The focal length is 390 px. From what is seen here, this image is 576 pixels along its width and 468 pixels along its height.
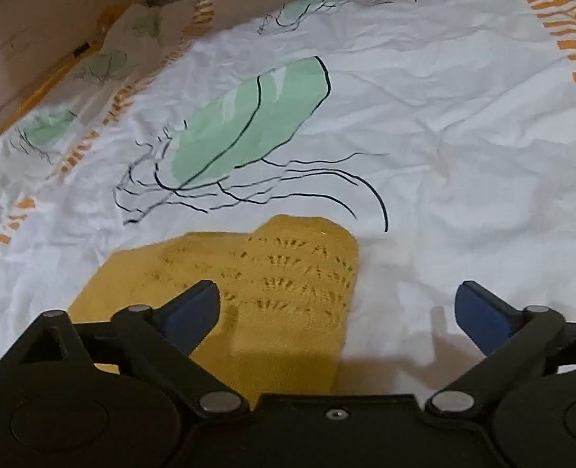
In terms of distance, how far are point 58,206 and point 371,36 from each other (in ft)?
1.59

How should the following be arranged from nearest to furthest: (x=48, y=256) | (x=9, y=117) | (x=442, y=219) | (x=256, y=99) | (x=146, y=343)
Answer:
1. (x=146, y=343)
2. (x=442, y=219)
3. (x=48, y=256)
4. (x=256, y=99)
5. (x=9, y=117)

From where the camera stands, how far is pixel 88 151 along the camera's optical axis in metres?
0.64

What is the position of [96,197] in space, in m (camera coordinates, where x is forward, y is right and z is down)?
(0.460, -0.244, -0.041)

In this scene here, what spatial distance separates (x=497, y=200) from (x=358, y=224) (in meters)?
0.09

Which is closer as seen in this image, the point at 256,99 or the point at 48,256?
the point at 48,256

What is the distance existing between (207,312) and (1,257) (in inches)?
20.85

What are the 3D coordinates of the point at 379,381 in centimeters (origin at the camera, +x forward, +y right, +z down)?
(16.1, 3.8, 6.5)

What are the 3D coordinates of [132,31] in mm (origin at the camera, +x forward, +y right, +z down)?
(995, -479, -576)

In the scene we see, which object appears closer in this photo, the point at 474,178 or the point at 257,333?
the point at 257,333

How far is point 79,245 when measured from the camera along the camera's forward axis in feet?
1.27

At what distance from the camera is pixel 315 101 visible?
39.6 centimetres

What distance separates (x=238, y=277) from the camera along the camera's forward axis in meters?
0.20

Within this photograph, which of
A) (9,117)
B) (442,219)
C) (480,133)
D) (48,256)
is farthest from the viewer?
(9,117)

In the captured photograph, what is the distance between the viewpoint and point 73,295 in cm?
32.5

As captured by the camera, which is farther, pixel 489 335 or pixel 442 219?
pixel 442 219

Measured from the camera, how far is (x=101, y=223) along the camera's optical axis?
404 mm

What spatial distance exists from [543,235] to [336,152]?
7.05 inches

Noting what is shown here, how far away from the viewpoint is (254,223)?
28.9 cm

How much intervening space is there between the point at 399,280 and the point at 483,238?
5.0 cm

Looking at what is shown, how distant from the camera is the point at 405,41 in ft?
1.33

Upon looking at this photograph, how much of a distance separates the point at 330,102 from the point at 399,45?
121 millimetres

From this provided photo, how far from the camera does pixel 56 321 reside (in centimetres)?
8.3
